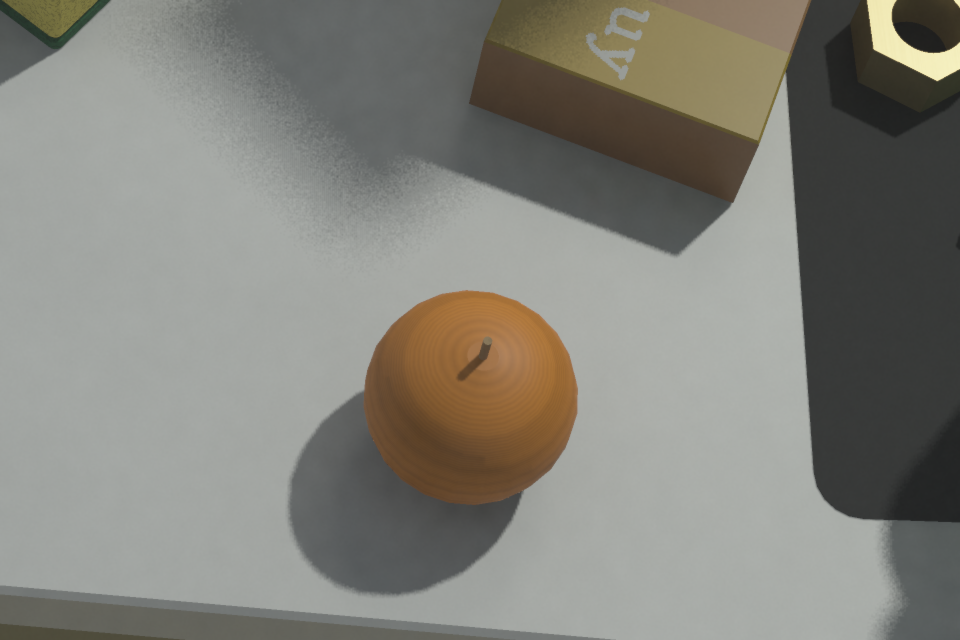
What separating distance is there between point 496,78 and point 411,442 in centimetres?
13.5

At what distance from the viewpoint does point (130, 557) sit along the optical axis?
30.08 inches

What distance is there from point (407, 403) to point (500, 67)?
0.13 m

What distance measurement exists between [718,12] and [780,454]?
137 mm

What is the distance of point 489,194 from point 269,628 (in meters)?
0.15

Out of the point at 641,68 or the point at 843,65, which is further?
the point at 843,65

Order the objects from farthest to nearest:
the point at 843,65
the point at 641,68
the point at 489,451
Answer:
the point at 843,65, the point at 641,68, the point at 489,451

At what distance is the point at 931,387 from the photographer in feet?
2.69

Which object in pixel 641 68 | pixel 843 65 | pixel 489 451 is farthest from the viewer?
pixel 843 65

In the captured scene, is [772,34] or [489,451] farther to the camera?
[772,34]

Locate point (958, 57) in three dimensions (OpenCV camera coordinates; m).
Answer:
(0.151, -0.083, 0.847)

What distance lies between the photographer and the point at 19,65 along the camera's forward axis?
828 millimetres

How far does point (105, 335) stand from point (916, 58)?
0.880ft

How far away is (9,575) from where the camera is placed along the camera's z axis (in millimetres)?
757

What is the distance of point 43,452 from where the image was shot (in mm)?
774

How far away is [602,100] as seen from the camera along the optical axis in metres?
0.81

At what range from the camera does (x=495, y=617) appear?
0.77 m

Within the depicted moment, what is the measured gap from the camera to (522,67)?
81.2 centimetres

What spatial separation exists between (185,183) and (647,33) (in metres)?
0.15

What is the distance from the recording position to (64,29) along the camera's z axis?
82.4cm

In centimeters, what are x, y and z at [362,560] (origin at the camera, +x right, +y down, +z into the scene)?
(-3.4, 6.9, 77.2)

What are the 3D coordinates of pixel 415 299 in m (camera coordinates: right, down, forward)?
(-0.019, -0.006, 0.810)
